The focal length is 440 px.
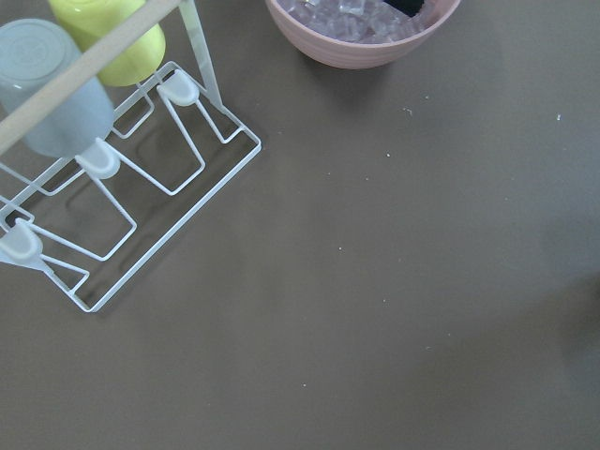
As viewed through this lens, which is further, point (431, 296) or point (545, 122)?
point (545, 122)

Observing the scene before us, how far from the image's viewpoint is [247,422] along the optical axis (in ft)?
1.286

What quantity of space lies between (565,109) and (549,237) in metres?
0.148

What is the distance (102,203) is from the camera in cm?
42.3

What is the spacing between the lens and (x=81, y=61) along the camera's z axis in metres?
0.268

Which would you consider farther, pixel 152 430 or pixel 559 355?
pixel 559 355

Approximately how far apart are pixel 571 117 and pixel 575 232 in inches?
5.04

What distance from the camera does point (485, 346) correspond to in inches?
16.47

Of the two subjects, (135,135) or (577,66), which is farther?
(577,66)

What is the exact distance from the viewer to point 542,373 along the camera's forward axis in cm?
41.6

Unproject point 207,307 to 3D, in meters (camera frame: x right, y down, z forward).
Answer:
(-0.087, 0.075, 0.410)

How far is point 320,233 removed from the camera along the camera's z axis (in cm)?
43.1

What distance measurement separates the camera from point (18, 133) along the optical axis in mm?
261

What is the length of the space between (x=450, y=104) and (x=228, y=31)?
25.2 cm

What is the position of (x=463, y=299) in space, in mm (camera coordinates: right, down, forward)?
(159, 70, 427)

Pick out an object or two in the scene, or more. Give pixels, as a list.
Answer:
- wire rack [113, 187]

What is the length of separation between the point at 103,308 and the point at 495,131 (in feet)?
1.422

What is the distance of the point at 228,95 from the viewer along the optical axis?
455mm
